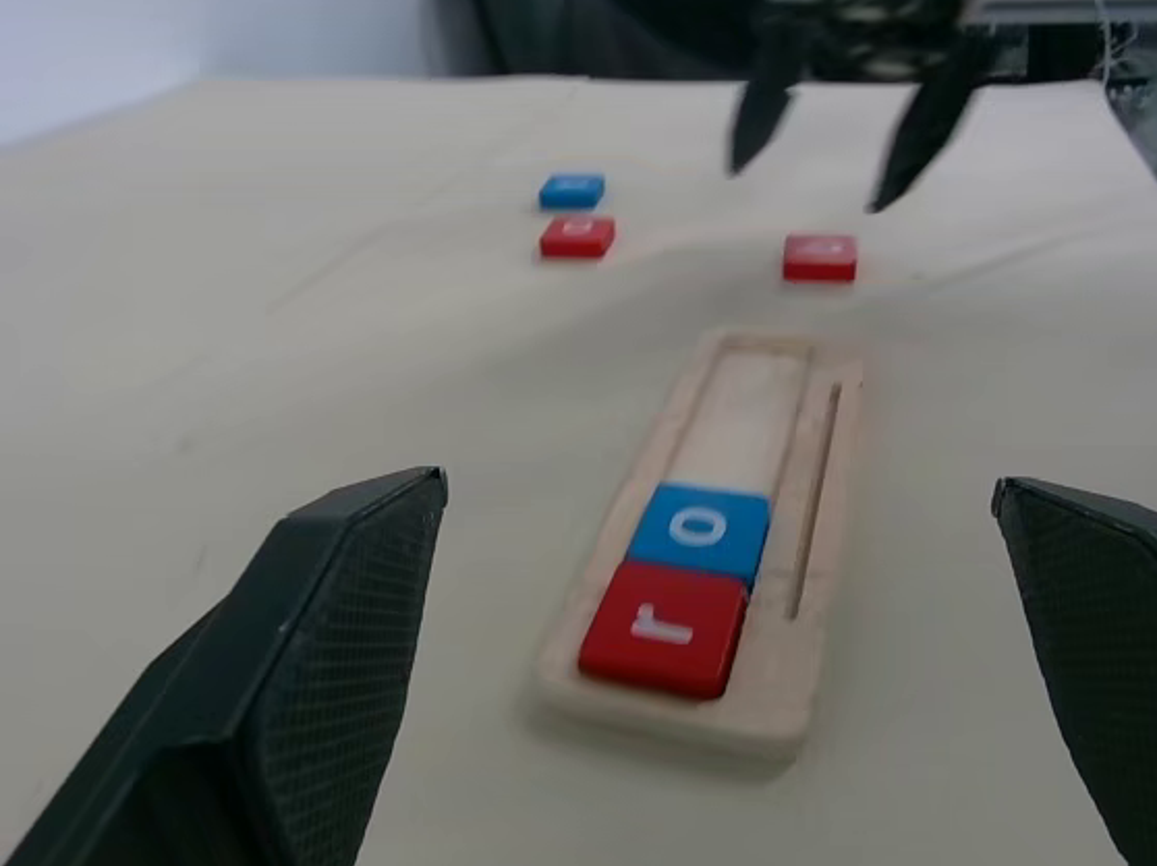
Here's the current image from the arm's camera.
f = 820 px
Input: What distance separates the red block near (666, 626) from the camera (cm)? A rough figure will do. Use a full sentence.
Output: Looking through the camera, the red block near (666, 626) is about 17 cm away.
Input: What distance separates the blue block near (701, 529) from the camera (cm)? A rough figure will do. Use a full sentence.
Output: Looking through the camera, the blue block near (701, 529) is about 20 cm away.
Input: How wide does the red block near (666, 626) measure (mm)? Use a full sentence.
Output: From the image, the width of the red block near (666, 626) is estimated at 30 mm.
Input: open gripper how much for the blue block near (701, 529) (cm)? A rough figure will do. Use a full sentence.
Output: The span of the blue block near (701, 529) from edge to edge is 3 cm.
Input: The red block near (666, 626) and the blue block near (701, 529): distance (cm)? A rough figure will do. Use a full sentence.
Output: The red block near (666, 626) and the blue block near (701, 529) sit about 3 cm from each other.
